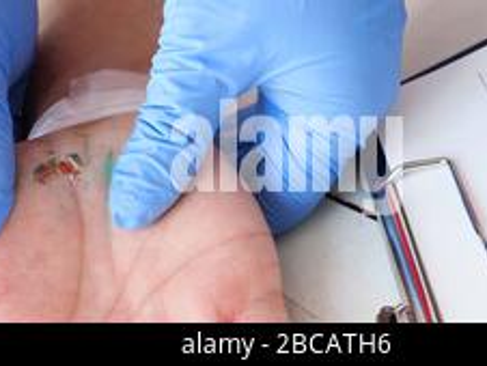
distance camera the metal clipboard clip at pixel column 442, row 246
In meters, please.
roughly 0.322 m

